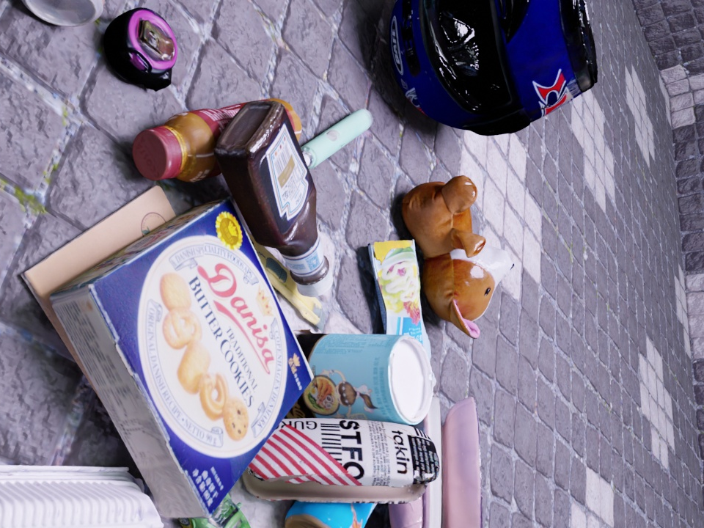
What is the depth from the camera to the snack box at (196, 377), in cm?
51.3
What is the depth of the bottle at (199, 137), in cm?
58.2
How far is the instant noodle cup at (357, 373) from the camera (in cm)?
62.6
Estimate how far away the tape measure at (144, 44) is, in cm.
54.1
